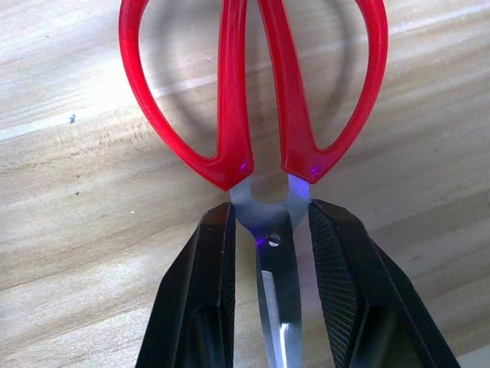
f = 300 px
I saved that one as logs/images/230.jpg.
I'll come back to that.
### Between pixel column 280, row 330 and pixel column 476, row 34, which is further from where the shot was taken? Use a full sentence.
Seen from the camera, of pixel column 476, row 34 and pixel column 280, row 330 the further one is pixel column 476, row 34.

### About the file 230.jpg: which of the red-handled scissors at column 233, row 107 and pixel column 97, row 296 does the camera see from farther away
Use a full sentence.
Measured from the camera, the farther of the red-handled scissors at column 233, row 107 and pixel column 97, row 296 is pixel column 97, row 296.

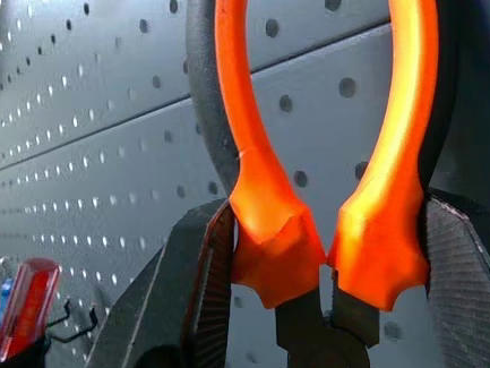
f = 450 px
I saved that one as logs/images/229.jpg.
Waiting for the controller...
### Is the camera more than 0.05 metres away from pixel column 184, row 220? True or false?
true

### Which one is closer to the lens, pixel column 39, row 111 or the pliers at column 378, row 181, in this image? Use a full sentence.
Of pixel column 39, row 111 and the pliers at column 378, row 181, the one in front from the camera's view is the pliers at column 378, row 181.

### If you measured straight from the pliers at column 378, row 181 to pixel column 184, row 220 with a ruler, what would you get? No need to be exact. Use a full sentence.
The straight-line distance between the pliers at column 378, row 181 and pixel column 184, row 220 is 0.04 metres.

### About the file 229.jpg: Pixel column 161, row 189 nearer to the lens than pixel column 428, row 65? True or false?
false

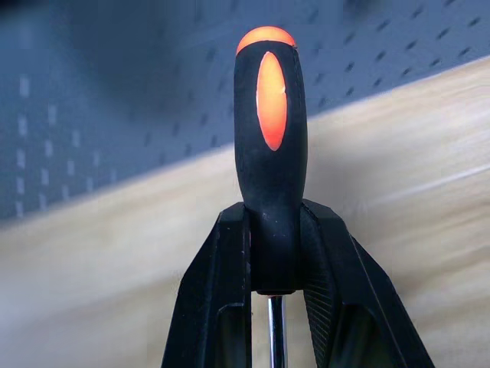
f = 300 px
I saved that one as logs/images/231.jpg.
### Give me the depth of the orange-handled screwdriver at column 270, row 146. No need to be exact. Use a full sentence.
The distance from the camera to the orange-handled screwdriver at column 270, row 146 is 0.09 metres.

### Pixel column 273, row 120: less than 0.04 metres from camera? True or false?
false

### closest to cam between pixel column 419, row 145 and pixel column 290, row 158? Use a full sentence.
Weighing pixel column 419, row 145 against pixel column 290, row 158 for camera distance, the nearer is pixel column 290, row 158.

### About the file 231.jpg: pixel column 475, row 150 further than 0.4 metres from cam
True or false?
false

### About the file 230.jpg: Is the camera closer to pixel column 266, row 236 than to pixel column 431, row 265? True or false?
true

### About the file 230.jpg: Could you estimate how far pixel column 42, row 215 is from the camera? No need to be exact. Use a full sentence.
Relative to the camera, pixel column 42, row 215 sits at a depth of 0.12 metres.

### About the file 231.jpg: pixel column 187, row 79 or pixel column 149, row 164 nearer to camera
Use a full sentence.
Of pixel column 187, row 79 and pixel column 149, row 164, the lower depth value goes to pixel column 187, row 79.

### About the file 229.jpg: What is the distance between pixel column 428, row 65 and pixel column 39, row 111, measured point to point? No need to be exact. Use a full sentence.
Between pixel column 428, row 65 and pixel column 39, row 111, the distance is 0.29 metres.

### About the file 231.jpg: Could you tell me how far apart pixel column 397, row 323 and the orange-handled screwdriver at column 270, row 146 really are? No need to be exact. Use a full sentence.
From pixel column 397, row 323 to the orange-handled screwdriver at column 270, row 146 it is 0.05 metres.

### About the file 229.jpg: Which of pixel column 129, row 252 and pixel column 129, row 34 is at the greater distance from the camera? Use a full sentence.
In terms of distance to the camera, between pixel column 129, row 252 and pixel column 129, row 34 the larger belongs to pixel column 129, row 252.

